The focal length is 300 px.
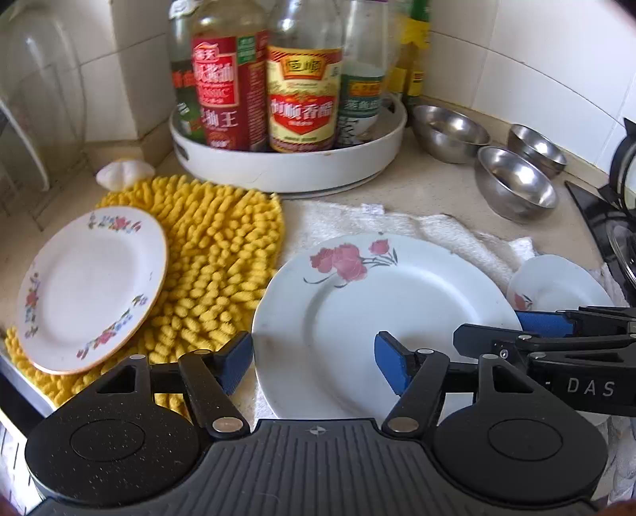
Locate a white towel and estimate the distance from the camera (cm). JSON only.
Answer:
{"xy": [417, 226], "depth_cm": 27.7}

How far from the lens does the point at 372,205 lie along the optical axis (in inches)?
11.19

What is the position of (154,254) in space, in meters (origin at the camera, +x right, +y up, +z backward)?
(-0.134, 0.012, -0.218)

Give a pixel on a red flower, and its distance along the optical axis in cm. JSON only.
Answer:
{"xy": [349, 262], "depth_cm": 18.5}

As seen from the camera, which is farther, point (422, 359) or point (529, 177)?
point (529, 177)

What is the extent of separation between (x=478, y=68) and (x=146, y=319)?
57.1cm

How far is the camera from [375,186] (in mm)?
319

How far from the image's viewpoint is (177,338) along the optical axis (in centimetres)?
18.8

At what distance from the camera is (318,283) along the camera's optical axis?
0.174 m

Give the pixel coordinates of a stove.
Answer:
(608, 222)

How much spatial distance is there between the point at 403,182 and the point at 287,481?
0.334 m

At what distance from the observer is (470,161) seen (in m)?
0.344

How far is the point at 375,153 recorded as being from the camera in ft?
0.923

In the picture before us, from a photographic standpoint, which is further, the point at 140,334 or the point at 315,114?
the point at 315,114

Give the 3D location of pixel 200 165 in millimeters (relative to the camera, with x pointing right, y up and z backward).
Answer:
(-119, 106, -274)

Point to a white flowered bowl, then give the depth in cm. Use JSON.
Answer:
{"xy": [557, 282], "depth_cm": 22.9}

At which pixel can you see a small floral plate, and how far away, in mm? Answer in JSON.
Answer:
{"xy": [91, 286], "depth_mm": 203}

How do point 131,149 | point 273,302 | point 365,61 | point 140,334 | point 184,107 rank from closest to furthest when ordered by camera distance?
point 273,302 → point 140,334 → point 365,61 → point 184,107 → point 131,149

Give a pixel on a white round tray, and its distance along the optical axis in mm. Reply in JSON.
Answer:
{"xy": [294, 167], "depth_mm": 256}

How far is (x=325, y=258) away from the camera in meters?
0.183

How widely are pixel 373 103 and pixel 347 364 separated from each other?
9.66 inches

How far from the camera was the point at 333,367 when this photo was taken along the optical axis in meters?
0.151

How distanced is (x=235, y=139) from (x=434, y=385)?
0.813 ft
